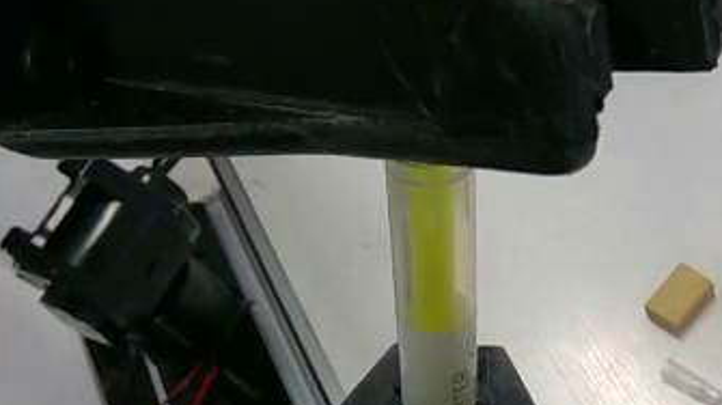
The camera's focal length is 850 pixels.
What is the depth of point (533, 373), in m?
0.464
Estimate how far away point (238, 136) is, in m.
0.092
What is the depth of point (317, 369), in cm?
50.7
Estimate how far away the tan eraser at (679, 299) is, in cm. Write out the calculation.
Physical size ~ 3.5 cm
Edges: (659, 324), (701, 274)
Size in pixels = sqrt((701 - 659)**2 + (324 - 274)**2) = 65 px
Distance from the camera = focal length * physical size / size in pixels = 850 * 3.5 / 65 = 45.8 cm
